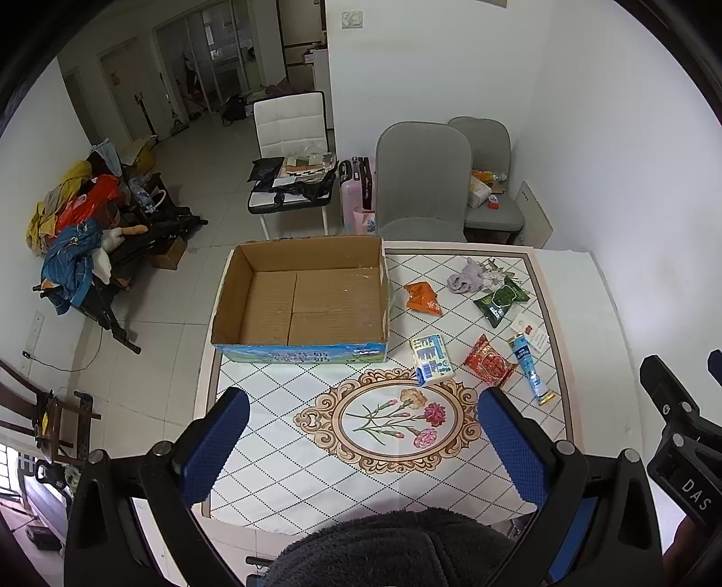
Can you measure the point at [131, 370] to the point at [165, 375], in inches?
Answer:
About 13.5in apart.
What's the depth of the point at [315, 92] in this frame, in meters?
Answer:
The depth is 1.139m.
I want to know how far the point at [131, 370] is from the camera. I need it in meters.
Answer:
About 1.274m from the camera.
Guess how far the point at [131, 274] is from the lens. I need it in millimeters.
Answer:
I'd estimate 1593mm.
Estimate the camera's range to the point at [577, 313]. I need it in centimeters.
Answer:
That's 61.5cm.
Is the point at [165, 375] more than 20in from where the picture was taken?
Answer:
Yes
